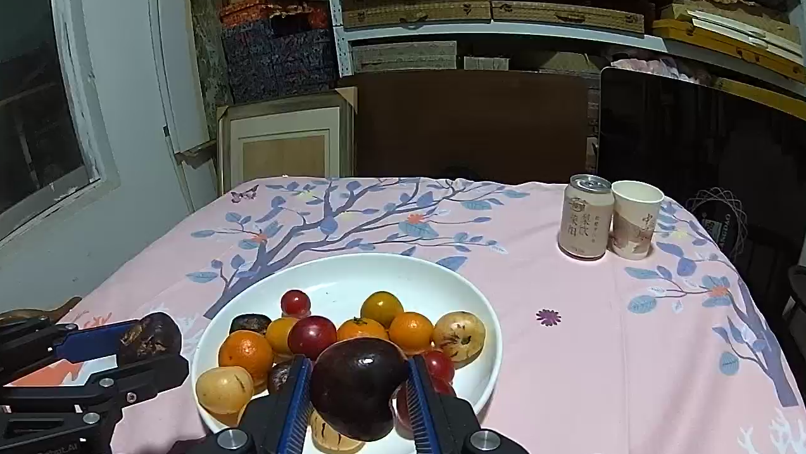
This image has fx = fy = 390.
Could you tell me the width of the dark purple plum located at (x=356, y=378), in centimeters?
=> 2.4 centimeters
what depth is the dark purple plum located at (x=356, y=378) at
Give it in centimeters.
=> 10.8 centimeters
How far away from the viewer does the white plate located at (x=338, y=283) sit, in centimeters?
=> 41.2 centimeters
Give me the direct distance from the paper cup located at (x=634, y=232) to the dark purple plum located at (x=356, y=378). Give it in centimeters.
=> 44.0 centimeters
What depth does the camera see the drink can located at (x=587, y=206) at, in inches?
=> 15.3 inches
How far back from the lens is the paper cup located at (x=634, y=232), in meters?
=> 0.387 meters
